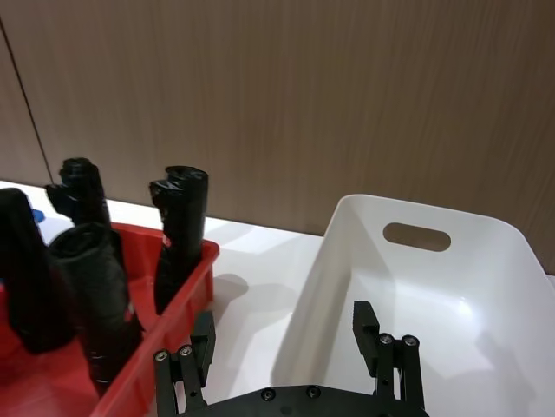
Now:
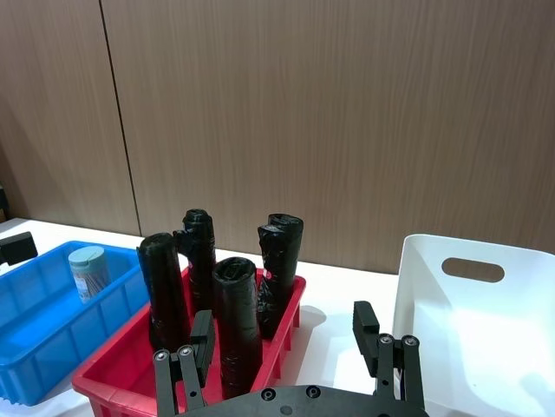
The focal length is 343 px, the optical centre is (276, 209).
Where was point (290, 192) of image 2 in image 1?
[218, 140]
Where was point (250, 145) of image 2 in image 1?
[168, 80]
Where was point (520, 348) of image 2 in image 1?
[459, 326]
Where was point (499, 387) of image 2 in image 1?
[429, 372]
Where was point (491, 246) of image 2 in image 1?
[439, 210]
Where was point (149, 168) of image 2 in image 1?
[53, 107]
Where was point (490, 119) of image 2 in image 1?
[453, 54]
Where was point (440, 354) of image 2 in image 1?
hidden
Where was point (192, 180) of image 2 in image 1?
[105, 122]
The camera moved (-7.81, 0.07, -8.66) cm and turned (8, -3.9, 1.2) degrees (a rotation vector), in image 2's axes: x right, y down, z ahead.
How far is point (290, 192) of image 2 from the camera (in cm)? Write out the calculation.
Same point in image 1: (218, 140)
Lens distortion: small
Without the rotation = (218, 140) rotated by (-8, 3.9, -1.2) degrees = (242, 190)
Disparity in x = 242 - 290 = -48 px
Pixels from centre = 242 - 276 = -34 px
Depth = (focal length * move right - pixels from centre * move ahead) / disparity = (343 * (-7.81) - (-34) * (-8.66)) / (-48) = (-2678.83 - 294.44) / (-48) = -2973.27 / (-48) = 61.9 cm
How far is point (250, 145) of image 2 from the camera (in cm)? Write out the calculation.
Same point in image 1: (168, 80)
Lens distortion: small
Without the rotation = (168, 80) rotated by (-8, 3.9, -1.2) degrees = (195, 136)
Disparity in x = 195 - 250 = -55 px
Pixels from centre = 195 - 276 = -81 px
Depth = (focal length * move right - pixels from centre * move ahead) / disparity = (343 * (-7.81) - (-81) * (-8.66)) / (-55) = (-2678.83 - 701.46) / (-55) = -3380.29 / (-55) = 61.5 cm
